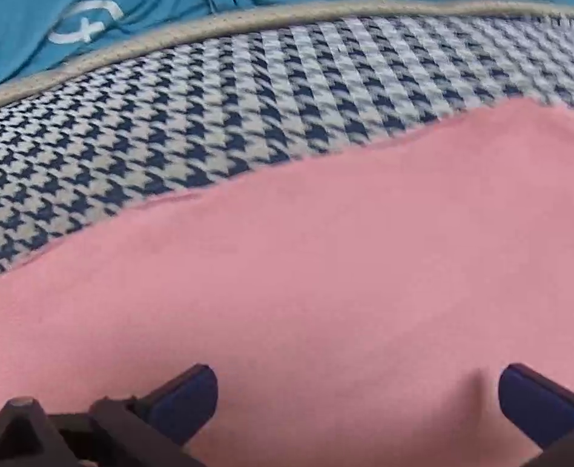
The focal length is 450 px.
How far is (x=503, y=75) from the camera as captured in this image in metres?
0.29

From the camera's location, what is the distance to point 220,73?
30.6 centimetres

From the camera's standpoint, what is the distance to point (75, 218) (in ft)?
0.78

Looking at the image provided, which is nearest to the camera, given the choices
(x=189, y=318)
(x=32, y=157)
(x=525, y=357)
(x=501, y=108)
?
(x=525, y=357)

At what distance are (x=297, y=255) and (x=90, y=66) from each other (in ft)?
0.91

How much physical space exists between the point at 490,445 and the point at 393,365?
4.8 centimetres

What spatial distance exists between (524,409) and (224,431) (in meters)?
0.10

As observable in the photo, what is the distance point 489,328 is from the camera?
16.7 centimetres

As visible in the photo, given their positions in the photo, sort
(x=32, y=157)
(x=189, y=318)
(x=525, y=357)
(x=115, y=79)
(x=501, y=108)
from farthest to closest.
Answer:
(x=115, y=79) → (x=32, y=157) → (x=501, y=108) → (x=189, y=318) → (x=525, y=357)

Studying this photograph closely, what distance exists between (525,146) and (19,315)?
28.0 centimetres

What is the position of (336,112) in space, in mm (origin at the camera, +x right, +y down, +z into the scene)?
(29, -75, 270)

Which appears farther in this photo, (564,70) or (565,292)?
(564,70)

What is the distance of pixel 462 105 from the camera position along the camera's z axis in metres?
0.27

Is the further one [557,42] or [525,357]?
[557,42]

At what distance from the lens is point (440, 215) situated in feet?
0.68

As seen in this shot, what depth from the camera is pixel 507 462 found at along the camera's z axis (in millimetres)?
131

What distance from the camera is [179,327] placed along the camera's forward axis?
0.597 feet

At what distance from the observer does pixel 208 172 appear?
24.6 cm

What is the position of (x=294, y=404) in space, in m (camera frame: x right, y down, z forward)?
(0.001, 0.063, 0.158)

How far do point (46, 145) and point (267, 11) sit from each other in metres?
0.21

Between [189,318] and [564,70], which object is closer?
[189,318]

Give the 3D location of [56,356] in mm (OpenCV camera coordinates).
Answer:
(-106, 52, 179)

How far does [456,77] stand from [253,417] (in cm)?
25.7
